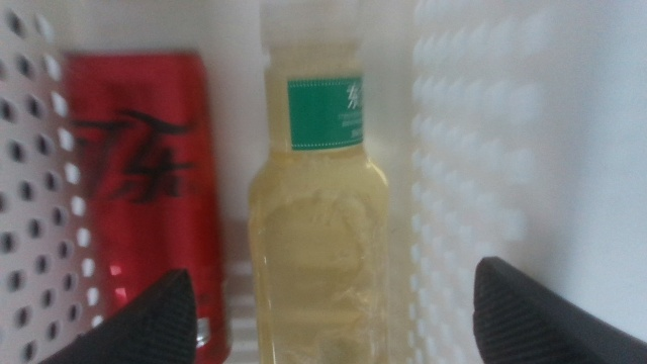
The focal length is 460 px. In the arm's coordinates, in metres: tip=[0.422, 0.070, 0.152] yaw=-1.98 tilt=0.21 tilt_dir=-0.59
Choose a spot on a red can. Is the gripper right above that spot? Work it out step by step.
Red can: at (135, 92)
Spot straight below the gripper: (327, 215)
Offset right in the image: about -0.081 m
Offset up in the image: about 0.059 m
Image right, in the arm's axes = (cos(yaw), sin(yaw)) = (cos(-1.98), sin(-1.98)) = (-0.398, -0.917)
Image up, in the arm's axes = (-sin(yaw), cos(yaw)) = (0.917, -0.398)
Move = offset right * image right + offset up * image up = -0.081 * (-0.398, -0.917) + 0.059 * (0.917, -0.398) = (0.086, 0.051) m
Goal = tip + move = (0.422, 0.070) + (0.086, 0.051) = (0.508, 0.121) m
Length of the move = sqrt(0.086^2 + 0.051^2) = 0.100 m
Lined up (within 0.02 m)? 0.100 >= 0.02, so no
